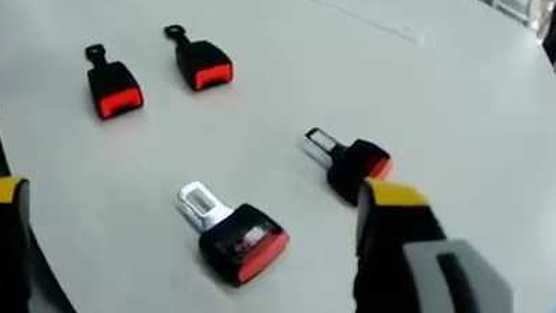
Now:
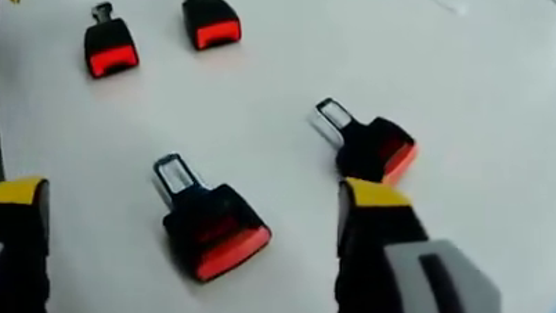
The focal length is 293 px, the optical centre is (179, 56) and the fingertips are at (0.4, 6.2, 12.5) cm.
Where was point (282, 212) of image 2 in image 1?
[292, 222]
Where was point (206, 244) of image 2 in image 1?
[240, 252]
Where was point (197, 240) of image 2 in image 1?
[232, 250]
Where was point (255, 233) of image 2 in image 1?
[277, 238]
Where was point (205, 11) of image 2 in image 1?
[198, 55]
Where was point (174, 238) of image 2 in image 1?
[208, 253]
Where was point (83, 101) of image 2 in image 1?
[95, 142]
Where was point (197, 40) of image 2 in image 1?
[194, 82]
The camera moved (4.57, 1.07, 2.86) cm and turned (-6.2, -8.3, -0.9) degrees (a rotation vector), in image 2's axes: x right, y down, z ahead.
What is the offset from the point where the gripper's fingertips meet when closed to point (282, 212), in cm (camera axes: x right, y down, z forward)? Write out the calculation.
Same point in image 1: (292, 222)
Lens distortion: too large to triangulate
Depth by eye ≈ 16.2 cm
Right of the camera ≈ 6.7 cm
Down from the camera ≈ 10.1 cm
From the fingertips = (right, down, depth) - fingertips = (6.7, 10.1, 16.2) - (0.4, 6.2, 12.5) = (6.3, 3.9, 3.7) cm
Between the fingers? no
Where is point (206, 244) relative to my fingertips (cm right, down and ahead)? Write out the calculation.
Same point in image 1: (240, 252)
Lens distortion: too large to triangulate
Depth by eye ≈ 13.1 cm
Right of the camera ≈ 1.4 cm
Down from the camera ≈ 9.9 cm
From the fingertips = (right, down, depth) - fingertips = (1.4, 9.9, 13.1) - (0.4, 6.2, 12.5) = (1.0, 3.7, 0.6) cm
Between the fingers? no
